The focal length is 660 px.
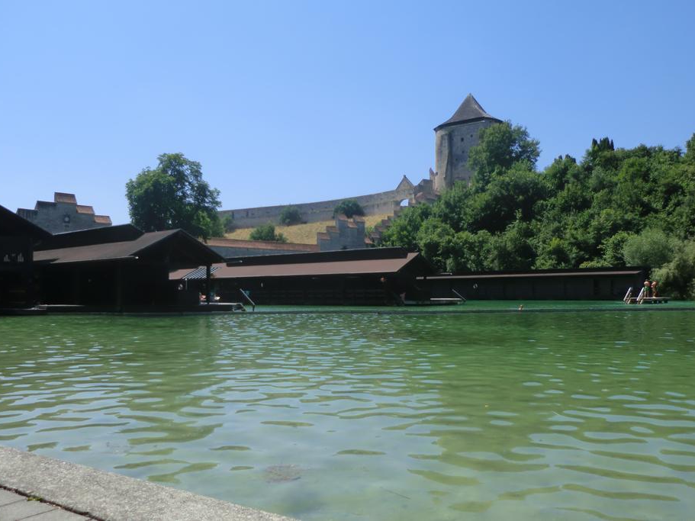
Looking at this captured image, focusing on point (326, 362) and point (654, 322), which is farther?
point (654, 322)

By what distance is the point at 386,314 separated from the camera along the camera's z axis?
29735 millimetres

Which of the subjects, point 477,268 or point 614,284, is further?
point 477,268

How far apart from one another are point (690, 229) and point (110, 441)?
63737 millimetres

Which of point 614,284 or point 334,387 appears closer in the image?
point 334,387

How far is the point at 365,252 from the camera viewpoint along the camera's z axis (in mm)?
45447

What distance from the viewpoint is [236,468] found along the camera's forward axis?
4.85 m

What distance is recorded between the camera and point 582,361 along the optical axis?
11.3m

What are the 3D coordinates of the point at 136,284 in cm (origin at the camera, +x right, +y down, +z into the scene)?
(-1113, 129, 3447)

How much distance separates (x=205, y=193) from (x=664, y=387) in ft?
219

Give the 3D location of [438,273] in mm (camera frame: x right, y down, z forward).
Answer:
(6418, 919, 46658)

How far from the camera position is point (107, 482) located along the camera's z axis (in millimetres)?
3784

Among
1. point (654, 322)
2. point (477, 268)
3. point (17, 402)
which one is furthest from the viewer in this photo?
point (477, 268)

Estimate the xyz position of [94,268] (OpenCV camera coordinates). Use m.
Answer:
(-13.74, 0.46, 35.45)

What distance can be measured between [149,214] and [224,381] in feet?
205

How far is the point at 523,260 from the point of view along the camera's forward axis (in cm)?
6774

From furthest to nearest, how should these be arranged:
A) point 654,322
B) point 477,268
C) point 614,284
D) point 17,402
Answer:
1. point 477,268
2. point 614,284
3. point 654,322
4. point 17,402

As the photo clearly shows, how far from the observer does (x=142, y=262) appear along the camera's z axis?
32401 millimetres

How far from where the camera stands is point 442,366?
10.7m

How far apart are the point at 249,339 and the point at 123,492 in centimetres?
1292

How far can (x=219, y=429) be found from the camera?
6127 millimetres

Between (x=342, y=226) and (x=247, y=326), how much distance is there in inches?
2139

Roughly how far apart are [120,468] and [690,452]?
14.7 feet
